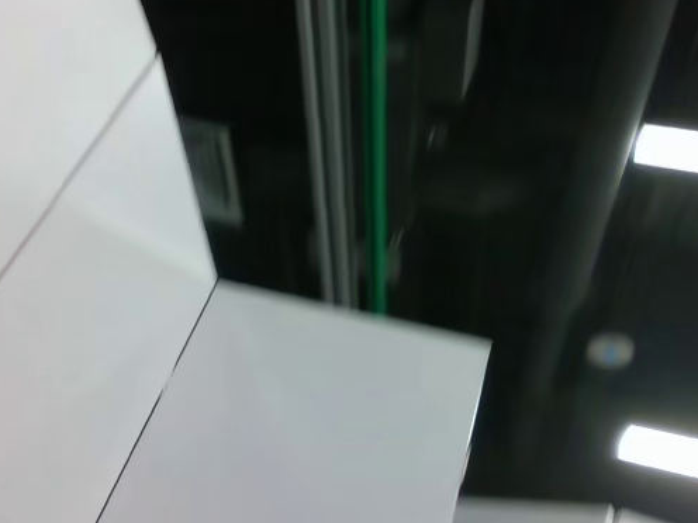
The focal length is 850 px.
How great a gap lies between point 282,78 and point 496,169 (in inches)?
31.21

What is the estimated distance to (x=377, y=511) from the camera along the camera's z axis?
986 mm

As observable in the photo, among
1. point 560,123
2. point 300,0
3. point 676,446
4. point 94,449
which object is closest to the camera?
point 94,449

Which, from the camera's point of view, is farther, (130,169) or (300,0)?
(300,0)

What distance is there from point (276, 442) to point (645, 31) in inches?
69.75

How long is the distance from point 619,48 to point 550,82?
0.239 metres

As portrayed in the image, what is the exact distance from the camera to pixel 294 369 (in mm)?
1094

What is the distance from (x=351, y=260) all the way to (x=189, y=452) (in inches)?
77.34

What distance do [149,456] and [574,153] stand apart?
80.64 inches

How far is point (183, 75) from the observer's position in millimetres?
2696

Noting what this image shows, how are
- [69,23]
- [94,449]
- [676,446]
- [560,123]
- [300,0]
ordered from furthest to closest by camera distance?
[676,446], [560,123], [300,0], [94,449], [69,23]

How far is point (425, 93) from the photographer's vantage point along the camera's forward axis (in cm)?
262.4

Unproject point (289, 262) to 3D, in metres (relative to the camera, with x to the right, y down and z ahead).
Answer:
(-0.237, 0.003, 3.383)

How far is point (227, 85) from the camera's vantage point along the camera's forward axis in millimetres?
2688

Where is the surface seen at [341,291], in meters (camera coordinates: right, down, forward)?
(-0.028, 0.108, 3.053)

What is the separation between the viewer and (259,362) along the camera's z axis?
1.101 m

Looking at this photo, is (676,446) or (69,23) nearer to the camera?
(69,23)

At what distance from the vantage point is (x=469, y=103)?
2705 millimetres

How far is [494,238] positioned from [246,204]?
3.038 feet

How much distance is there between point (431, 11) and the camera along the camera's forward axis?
239.6cm

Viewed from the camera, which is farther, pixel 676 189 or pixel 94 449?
pixel 676 189

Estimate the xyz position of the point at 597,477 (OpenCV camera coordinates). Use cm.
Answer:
(141.1, 123.3, 493.1)

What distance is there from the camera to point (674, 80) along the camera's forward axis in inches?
100.60
